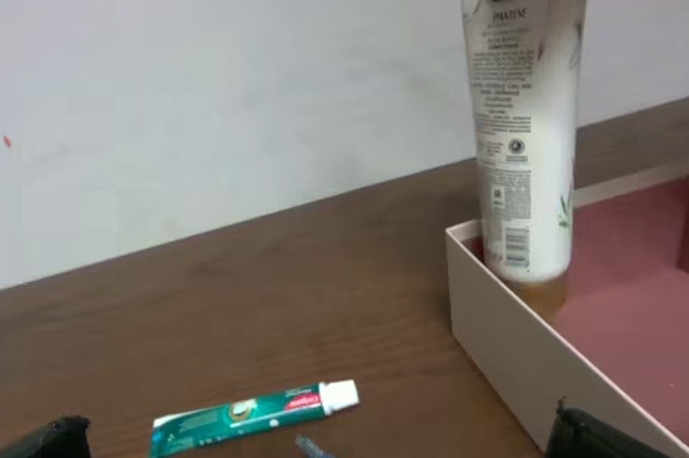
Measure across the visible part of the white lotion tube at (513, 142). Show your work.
Actual size ≈ 4.8 cm
Opposite edges: (476, 142), (575, 142)
Size in pixels = 575 - 476 = 99 px
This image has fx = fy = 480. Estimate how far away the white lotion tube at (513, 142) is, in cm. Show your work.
Distance = focal length * actual size / size in pixels = 480 * 4.8 / 99 = 23.3 cm
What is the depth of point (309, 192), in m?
0.62
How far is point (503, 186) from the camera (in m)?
0.25
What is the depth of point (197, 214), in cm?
60.3
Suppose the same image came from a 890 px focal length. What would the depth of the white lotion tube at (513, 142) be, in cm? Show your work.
Distance = focal length * actual size / size in pixels = 890 * 4.8 / 99 = 43.2 cm
